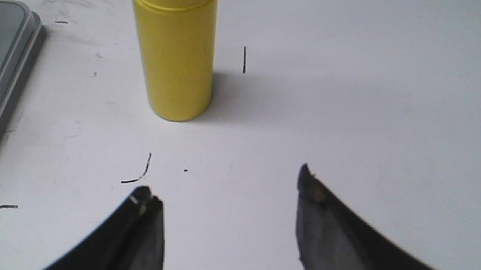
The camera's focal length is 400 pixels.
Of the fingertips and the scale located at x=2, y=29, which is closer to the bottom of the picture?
The fingertips are nearer the bottom of the picture than the scale located at x=2, y=29.
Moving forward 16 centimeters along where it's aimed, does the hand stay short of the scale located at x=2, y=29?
yep
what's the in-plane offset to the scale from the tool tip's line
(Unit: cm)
21.4 centimeters left and 0.2 centimeters up to line up with the scale.
